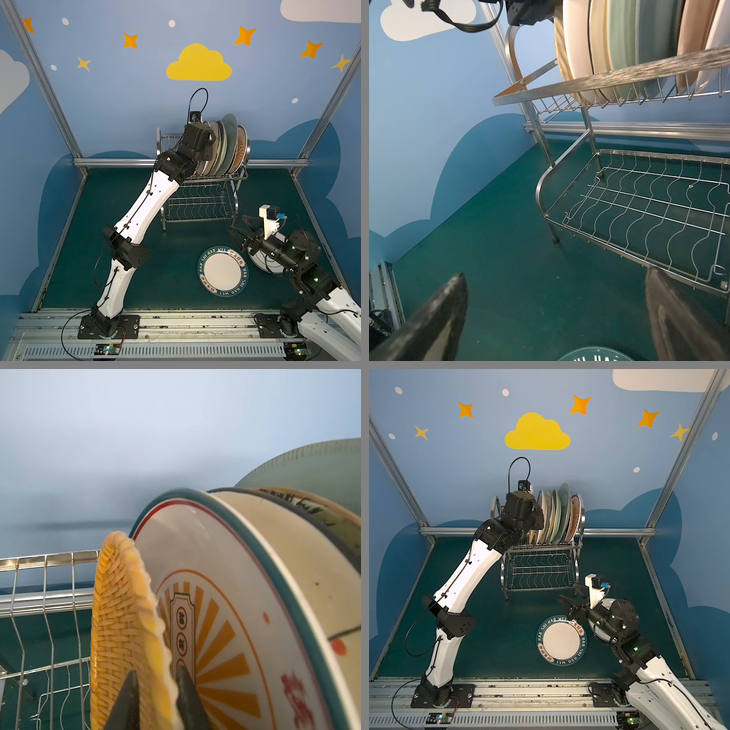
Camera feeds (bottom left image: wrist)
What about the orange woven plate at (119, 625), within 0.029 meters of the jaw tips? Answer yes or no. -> no
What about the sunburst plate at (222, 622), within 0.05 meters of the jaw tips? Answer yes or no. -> yes
